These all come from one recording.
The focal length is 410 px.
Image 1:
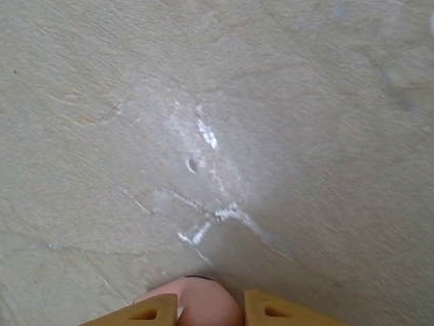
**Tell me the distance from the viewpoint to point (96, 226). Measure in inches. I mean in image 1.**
4.5 inches.

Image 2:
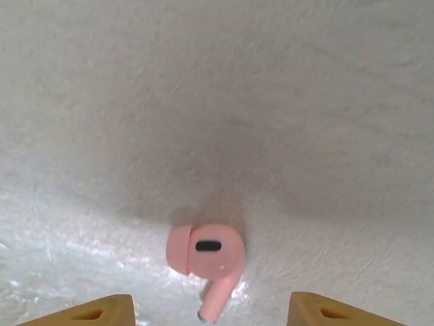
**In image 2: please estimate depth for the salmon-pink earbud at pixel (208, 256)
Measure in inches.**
4.3 inches.

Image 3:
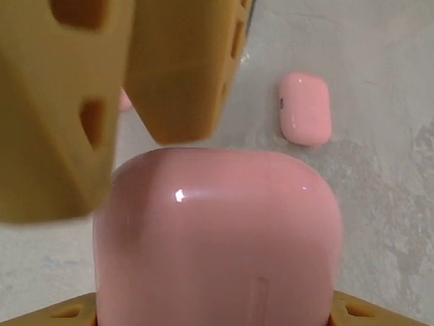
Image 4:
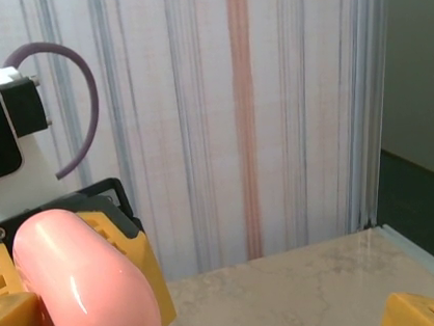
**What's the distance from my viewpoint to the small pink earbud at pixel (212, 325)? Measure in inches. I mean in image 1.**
3.3 inches.

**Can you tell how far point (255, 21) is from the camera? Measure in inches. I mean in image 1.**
3.5 inches.

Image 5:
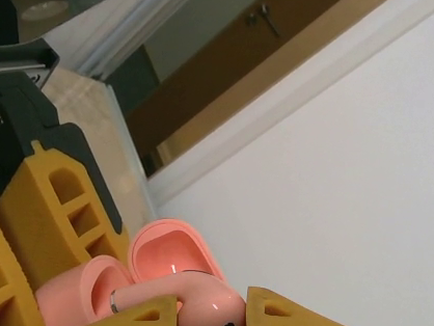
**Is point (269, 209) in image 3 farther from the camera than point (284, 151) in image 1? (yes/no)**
No.

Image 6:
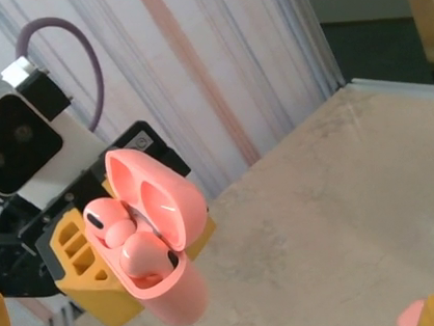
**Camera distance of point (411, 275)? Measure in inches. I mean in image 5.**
21.8 inches.

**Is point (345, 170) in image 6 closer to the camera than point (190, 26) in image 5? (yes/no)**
Yes.

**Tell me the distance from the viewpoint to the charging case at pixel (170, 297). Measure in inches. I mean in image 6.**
5.0 inches.

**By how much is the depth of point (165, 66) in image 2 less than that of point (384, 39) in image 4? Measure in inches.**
25.5 inches.

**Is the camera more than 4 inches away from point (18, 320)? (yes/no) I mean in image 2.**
Yes.

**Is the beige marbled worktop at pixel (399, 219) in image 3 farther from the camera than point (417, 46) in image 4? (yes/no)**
No.

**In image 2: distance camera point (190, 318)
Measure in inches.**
5.0 inches.

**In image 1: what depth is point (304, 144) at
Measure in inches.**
3.4 inches.

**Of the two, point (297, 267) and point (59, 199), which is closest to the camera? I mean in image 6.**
Point (59, 199).

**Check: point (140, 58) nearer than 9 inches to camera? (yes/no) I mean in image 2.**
Yes.

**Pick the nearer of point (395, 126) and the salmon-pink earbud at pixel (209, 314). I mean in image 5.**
The salmon-pink earbud at pixel (209, 314).

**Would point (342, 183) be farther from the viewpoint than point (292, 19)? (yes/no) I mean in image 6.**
No.

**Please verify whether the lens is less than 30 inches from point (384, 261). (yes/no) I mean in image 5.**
Yes.

